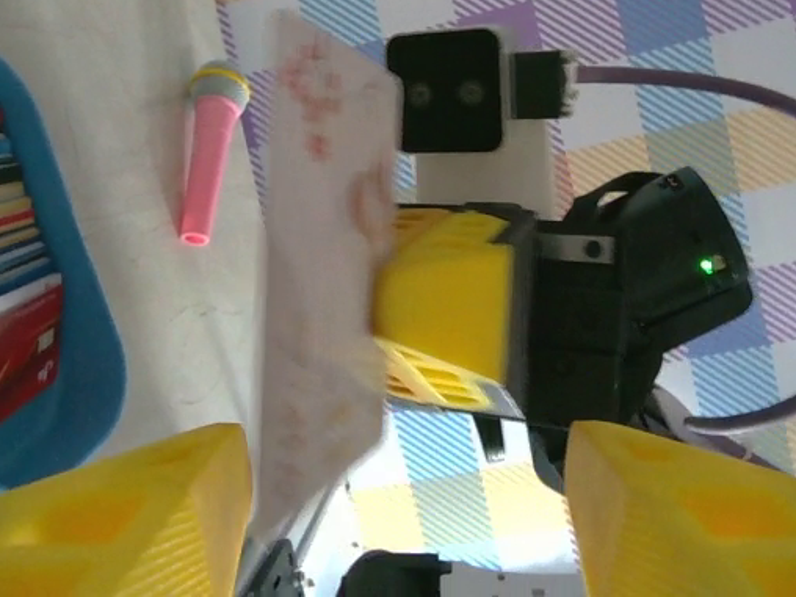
**Question:** Within 0.61 inches, is the end effector aimed at the white card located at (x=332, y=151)? (yes/no)
**Answer:** No.

**Question:** Work out how far left or right the blue tray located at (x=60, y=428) is from the claw.
**Answer:** Left 6.5 inches.

**Question:** The white card: still ahead of the fingertips after they advance 1 inch in the direction they face? (yes/no)
**Answer:** Yes.

**Question:** How far forward of the tool tip is the blue tray, along the tool axis?
**Answer:** 6.0 inches.

